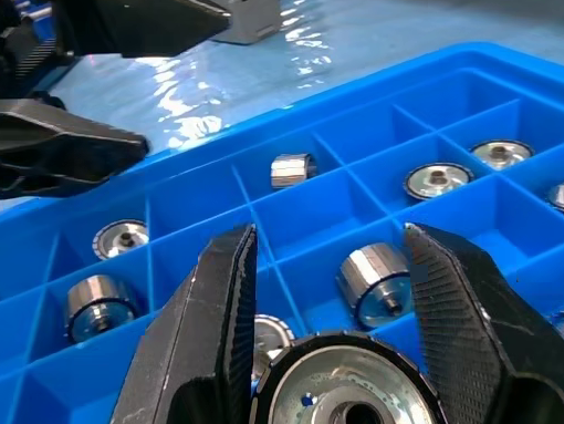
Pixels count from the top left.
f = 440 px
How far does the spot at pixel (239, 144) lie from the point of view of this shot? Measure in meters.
0.252
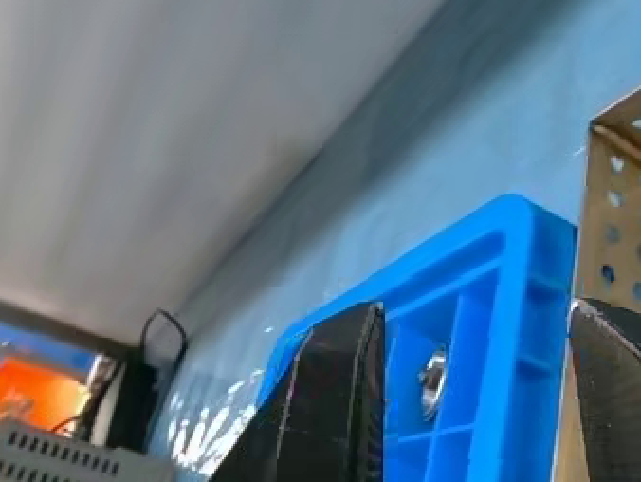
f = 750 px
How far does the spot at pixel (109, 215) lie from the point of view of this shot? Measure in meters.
0.936
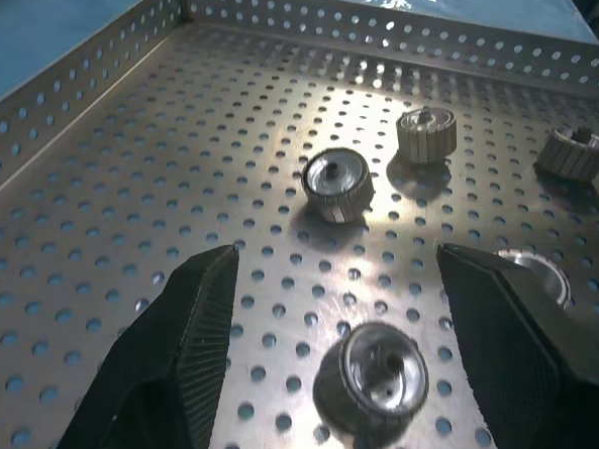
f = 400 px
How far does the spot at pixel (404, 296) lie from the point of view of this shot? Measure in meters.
0.187
